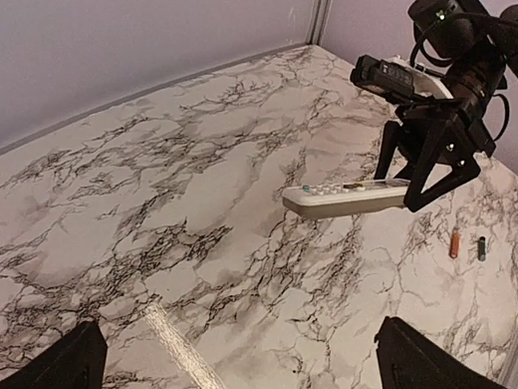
> Should the robot shift its gripper right or left to make more space between the gripper and the face-up remote control?
left
> what's the camera-frame offset from the face-up remote control located at <329, 200> to the orange-red battery located at <455, 238> (left/right, up/down, forward/back)? (Unit: centimeters)
24.8 centimetres right, 7.8 centimetres down, 16.7 centimetres forward
